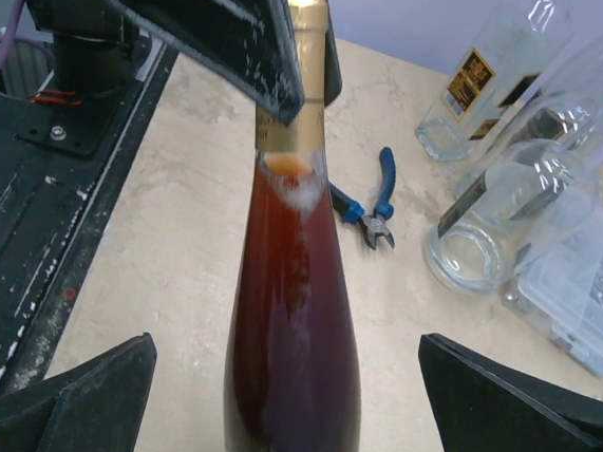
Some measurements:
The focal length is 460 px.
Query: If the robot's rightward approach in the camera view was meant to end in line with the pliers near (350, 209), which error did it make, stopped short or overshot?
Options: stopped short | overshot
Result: stopped short
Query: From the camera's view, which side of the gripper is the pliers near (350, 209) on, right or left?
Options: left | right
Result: right
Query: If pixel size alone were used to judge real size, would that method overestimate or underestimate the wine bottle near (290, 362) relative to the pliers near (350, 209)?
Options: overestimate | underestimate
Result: overestimate
